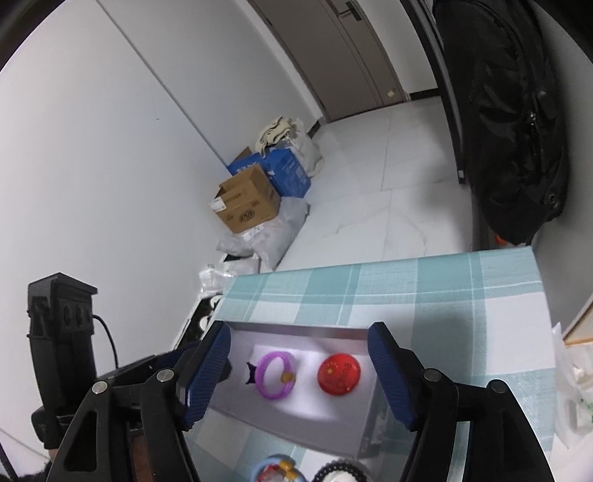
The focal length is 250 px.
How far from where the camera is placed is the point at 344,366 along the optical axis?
7.99 inches

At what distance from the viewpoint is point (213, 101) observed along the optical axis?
1248 millimetres

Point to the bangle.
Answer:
[275,374]

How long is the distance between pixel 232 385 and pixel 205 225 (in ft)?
3.359

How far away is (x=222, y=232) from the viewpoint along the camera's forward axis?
1244mm

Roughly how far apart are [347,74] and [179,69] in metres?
1.503

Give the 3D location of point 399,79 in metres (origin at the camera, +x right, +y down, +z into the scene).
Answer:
(0.898, -1.461, 1.712)

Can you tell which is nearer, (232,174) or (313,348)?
(313,348)

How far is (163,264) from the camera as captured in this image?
965 millimetres

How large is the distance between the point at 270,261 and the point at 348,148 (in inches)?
40.92

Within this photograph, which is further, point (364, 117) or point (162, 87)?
point (364, 117)

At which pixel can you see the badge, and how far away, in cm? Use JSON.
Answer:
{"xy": [338, 373], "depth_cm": 20.1}

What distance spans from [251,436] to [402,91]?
2.456 meters

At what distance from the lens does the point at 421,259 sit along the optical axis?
0.251 meters

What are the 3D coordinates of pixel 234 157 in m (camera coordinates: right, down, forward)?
(-0.367, -0.498, 1.364)

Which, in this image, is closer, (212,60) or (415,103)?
(212,60)

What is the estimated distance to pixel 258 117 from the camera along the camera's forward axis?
1.580 m

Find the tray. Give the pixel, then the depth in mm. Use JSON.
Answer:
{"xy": [294, 329], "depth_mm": 208}

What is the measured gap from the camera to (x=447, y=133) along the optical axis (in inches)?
45.79

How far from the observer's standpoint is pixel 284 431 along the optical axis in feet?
0.595
